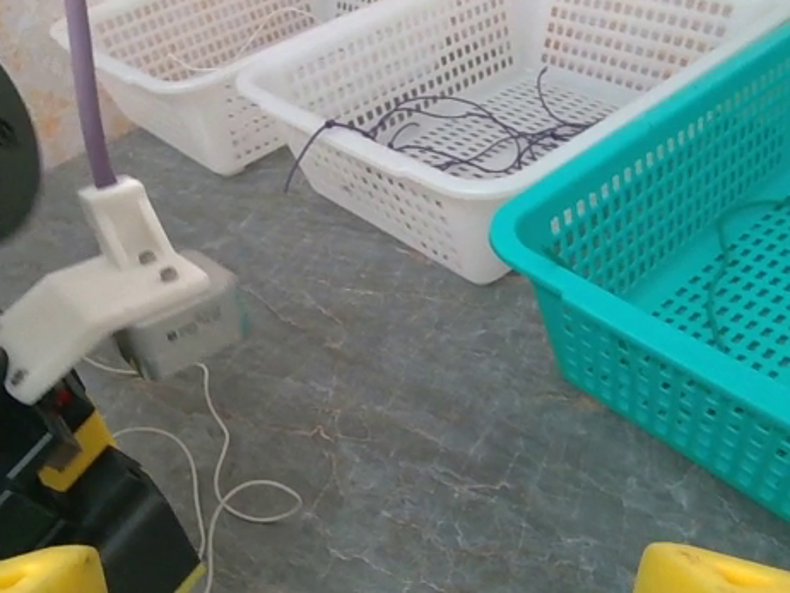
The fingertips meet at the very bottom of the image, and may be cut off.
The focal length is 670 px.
The side-to-side move that centers the gripper on the teal basket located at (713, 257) is 8.9 inches right.
Projected onto the approach axis, the distance from the fingertips to the teal basket comes to 13.5 inches.
